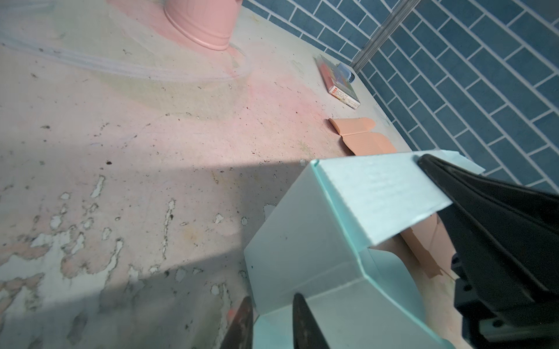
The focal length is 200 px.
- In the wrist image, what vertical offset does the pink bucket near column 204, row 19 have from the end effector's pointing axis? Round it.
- Up: 16 centimeters.
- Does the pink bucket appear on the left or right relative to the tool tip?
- Left.
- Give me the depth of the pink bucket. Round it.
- 26 centimeters.
